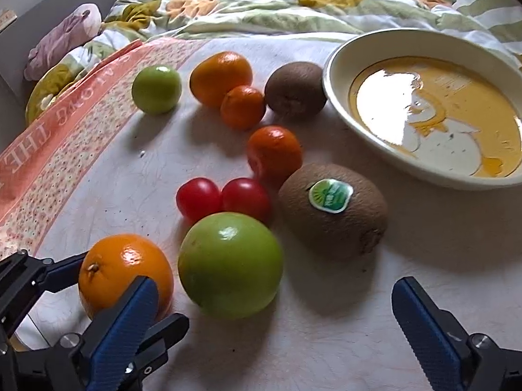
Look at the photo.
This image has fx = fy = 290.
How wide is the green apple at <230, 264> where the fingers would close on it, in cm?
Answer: 5.1 cm wide.
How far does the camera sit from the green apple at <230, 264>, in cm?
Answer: The depth is 12.2 cm.
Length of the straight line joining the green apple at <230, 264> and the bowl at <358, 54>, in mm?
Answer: Best guess: 220 mm.
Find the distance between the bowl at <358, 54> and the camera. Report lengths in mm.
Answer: That's 234 mm.
